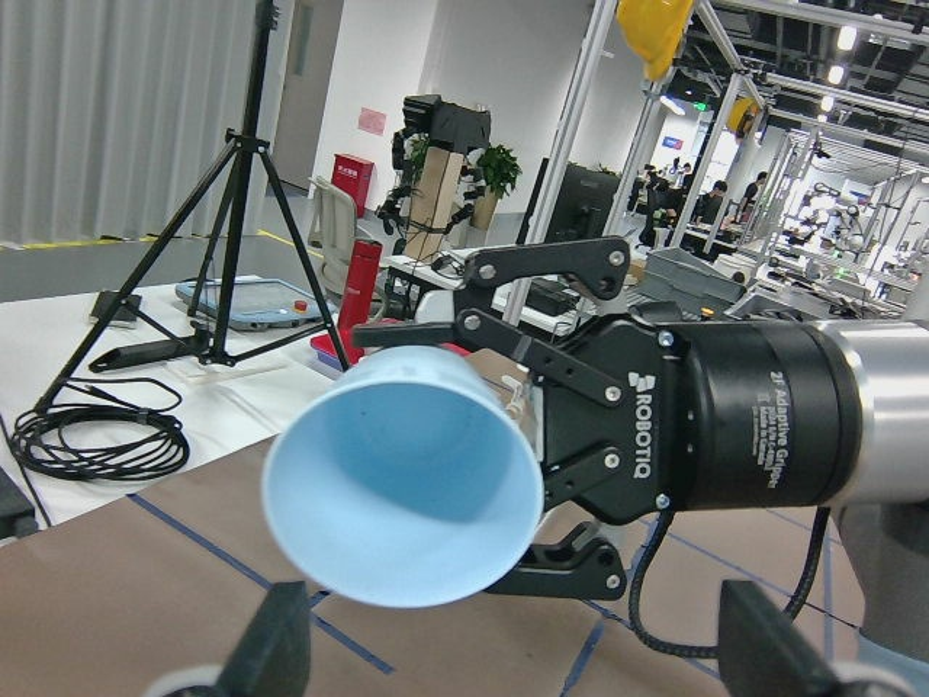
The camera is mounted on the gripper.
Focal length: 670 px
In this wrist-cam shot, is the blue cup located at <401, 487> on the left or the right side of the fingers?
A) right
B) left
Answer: B) left
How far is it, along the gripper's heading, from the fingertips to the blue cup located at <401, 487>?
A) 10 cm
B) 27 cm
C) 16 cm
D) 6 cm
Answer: A) 10 cm
